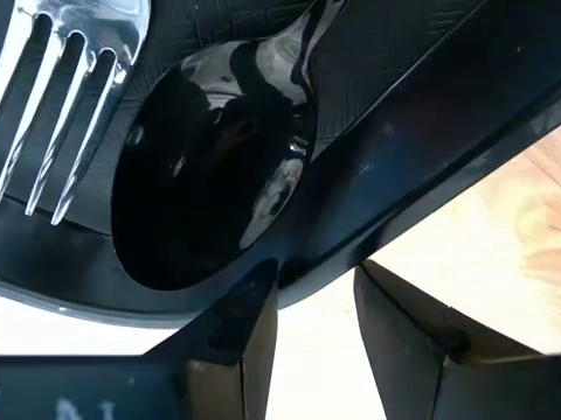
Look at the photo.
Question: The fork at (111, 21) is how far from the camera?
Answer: approx. 8.3 cm

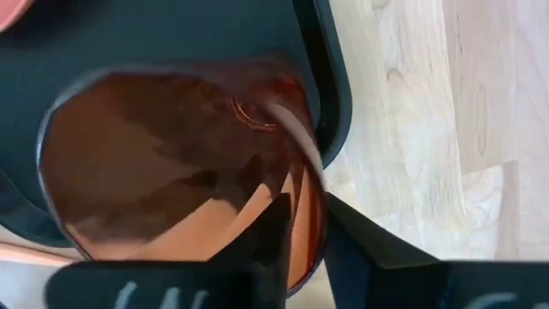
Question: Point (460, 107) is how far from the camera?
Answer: approx. 22.1 cm

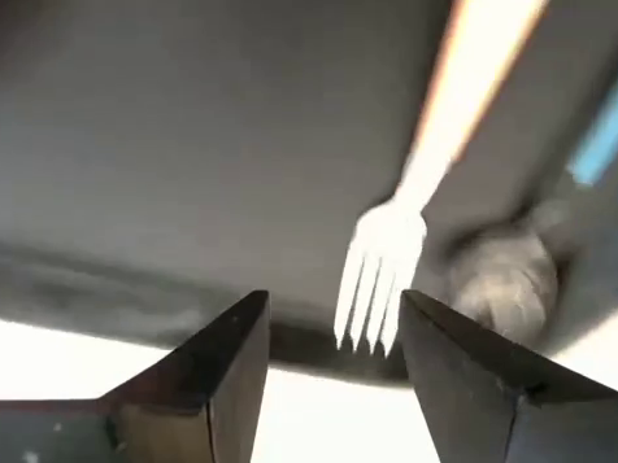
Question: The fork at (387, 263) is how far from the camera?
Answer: approx. 16.3 cm

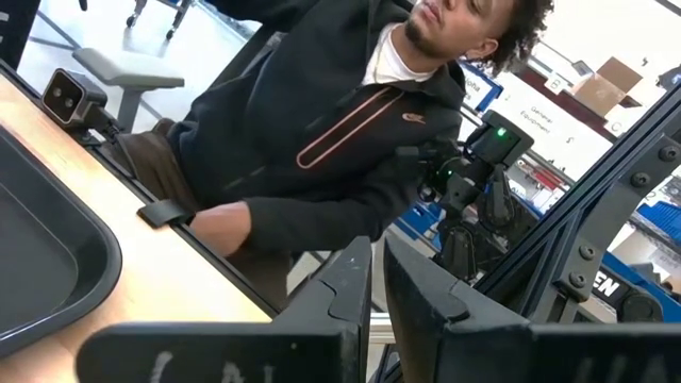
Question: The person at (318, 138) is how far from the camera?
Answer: approx. 49.2 cm

